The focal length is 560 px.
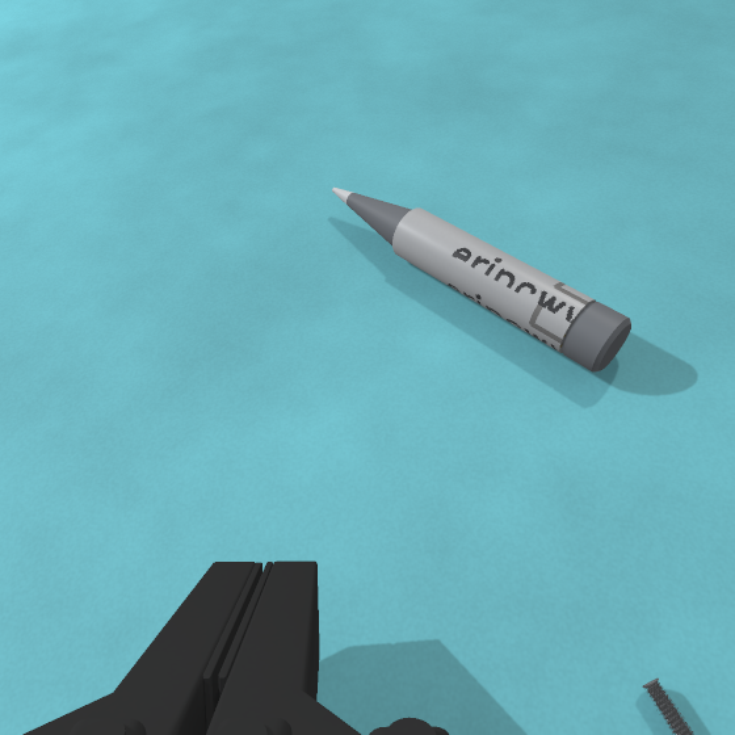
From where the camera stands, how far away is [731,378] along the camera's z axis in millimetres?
123

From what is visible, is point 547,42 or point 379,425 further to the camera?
point 547,42

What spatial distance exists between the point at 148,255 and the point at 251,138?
2.51 inches

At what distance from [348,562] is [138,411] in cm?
6.4

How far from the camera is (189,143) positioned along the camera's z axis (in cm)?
20.4

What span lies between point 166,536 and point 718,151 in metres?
0.19

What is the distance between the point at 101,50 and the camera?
0.26 meters

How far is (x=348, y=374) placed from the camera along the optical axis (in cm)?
13.4

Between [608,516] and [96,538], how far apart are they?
10.3cm

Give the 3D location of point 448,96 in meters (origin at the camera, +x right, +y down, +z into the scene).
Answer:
(0.030, -0.100, 0.205)

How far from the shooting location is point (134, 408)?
135 millimetres

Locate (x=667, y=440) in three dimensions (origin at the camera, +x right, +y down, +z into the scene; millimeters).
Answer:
(62, 15, 116)

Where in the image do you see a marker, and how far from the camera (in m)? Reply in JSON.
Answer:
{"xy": [499, 281], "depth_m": 0.130}

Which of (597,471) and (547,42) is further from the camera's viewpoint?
(547,42)

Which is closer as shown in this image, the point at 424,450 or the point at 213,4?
the point at 424,450

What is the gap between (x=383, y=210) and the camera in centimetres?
15.2

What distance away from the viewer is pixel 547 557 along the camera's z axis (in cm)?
10.4

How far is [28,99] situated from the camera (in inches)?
9.42
